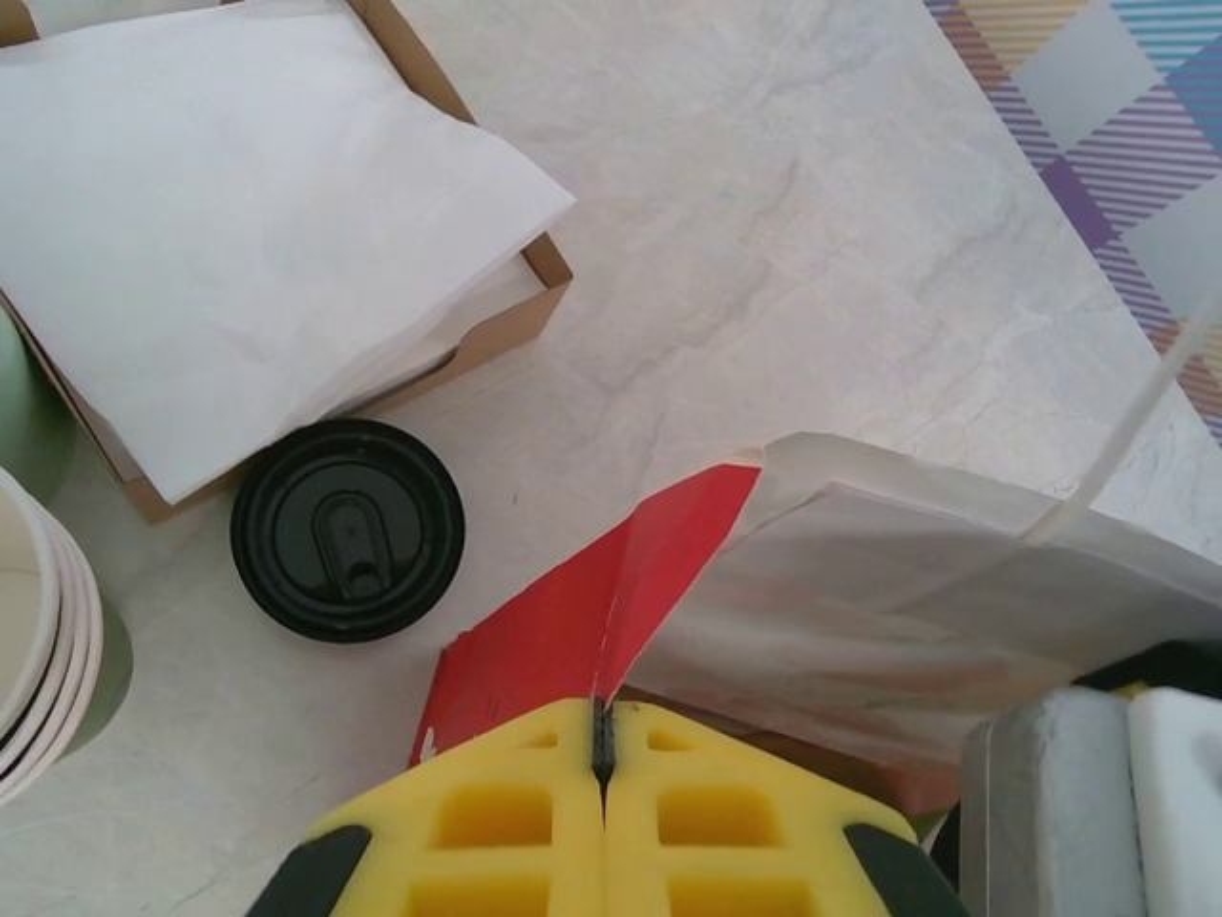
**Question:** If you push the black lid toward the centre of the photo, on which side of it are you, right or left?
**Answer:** left

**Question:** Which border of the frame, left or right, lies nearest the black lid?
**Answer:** left

